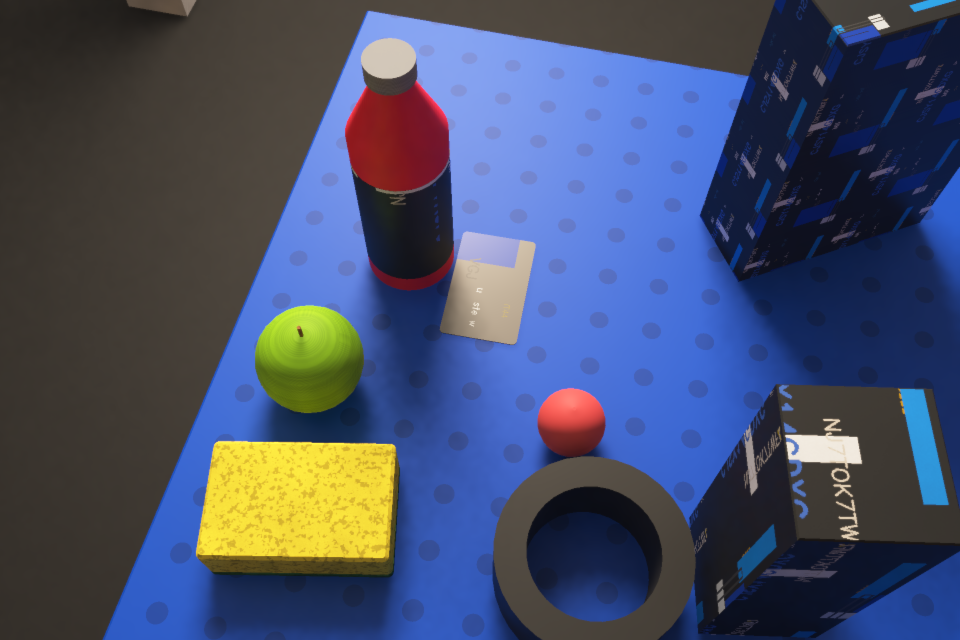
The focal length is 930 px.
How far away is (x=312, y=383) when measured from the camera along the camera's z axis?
1.848 feet

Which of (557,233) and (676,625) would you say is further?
(557,233)

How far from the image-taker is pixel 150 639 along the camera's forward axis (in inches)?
21.26

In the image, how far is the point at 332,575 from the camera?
1.819ft

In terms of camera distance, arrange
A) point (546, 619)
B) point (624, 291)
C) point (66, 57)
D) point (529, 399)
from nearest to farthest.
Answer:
point (546, 619) → point (529, 399) → point (624, 291) → point (66, 57)

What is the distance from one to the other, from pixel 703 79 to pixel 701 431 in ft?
1.017

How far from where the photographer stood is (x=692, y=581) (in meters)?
0.509

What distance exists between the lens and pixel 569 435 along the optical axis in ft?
1.848

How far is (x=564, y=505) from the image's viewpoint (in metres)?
0.559

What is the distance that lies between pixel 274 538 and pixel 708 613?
249 mm

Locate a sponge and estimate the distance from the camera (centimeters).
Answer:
[300, 509], 53.9 centimeters

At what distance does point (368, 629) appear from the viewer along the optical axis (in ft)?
1.781

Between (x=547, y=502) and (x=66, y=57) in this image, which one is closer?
(x=547, y=502)

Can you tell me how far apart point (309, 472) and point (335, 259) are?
0.179 meters

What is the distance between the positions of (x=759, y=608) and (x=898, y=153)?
29.6cm

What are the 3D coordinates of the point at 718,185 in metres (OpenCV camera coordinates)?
(0.165, -0.093, 0.643)

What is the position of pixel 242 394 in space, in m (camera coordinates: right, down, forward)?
(-0.158, 0.050, 0.617)

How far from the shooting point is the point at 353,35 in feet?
5.358
